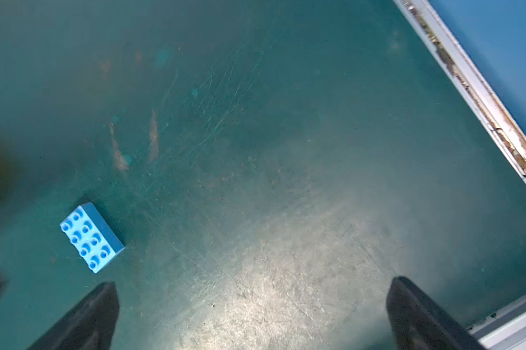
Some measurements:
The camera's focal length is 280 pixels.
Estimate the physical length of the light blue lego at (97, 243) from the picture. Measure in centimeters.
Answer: Approx. 6.4 centimeters.
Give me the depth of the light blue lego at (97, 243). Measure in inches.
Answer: Approx. 11.6 inches.
